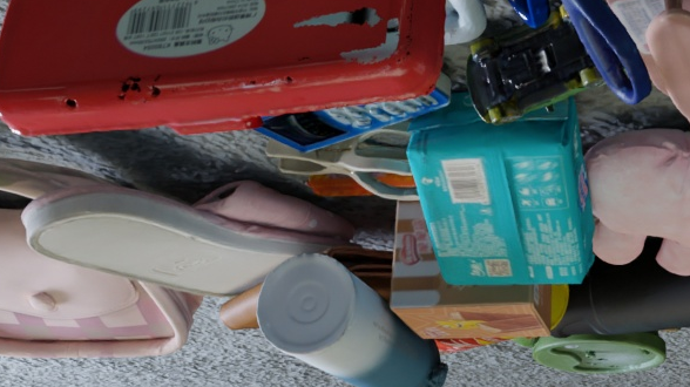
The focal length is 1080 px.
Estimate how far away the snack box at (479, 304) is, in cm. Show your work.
Edge pixels: (395, 216), (563, 313)
True size ≈ 13.1 cm
Size in the image = √((563 − 395)² + (313 − 216)²) = 194 px
Depth = focal length × true size ÷ size in the image = 1080 × 13.1 ÷ 194 = 72.9 cm
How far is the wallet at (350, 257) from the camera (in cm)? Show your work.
Edge pixels: (220, 307), (391, 271)
True size ≈ 12.9 cm
Size in the image = √((391 − 220)² + (307 − 271)²) = 175 px
Depth = focal length × true size ÷ size in the image = 1080 × 12.9 ÷ 175 = 79.6 cm
